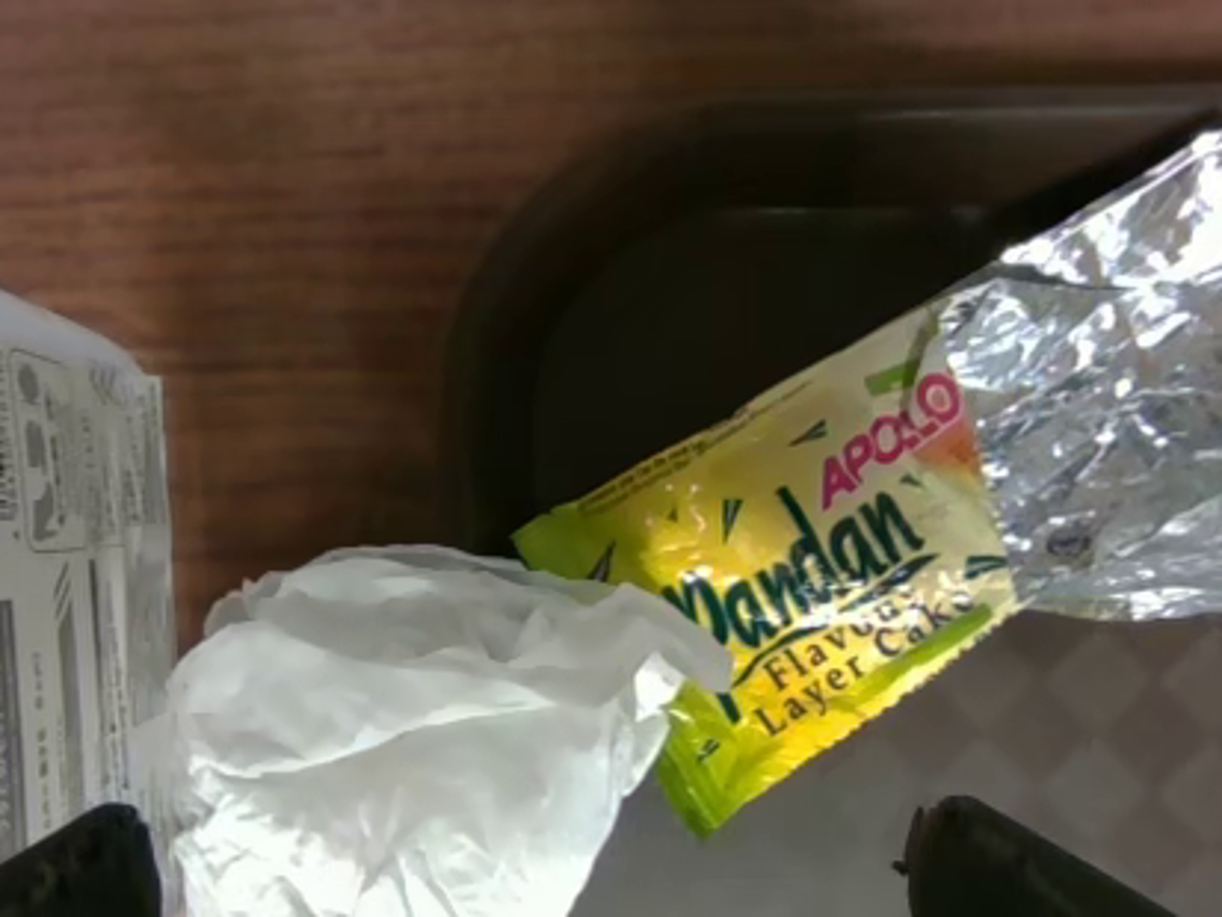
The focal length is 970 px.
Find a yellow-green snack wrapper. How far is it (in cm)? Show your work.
Location: (803, 525)
Edge pixels: (719, 424), (889, 702)
Size in pixels = √((889 - 719)² + (702 - 424)²) = 326 px
Physical size ≈ 4.9 cm
Depth = focal length × physical size / size in pixels = 970 × 4.9 / 326 = 14.6 cm
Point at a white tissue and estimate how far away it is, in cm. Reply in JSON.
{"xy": [421, 690], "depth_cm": 11.7}
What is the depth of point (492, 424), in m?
0.164
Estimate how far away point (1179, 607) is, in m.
0.147
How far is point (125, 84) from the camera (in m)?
0.173
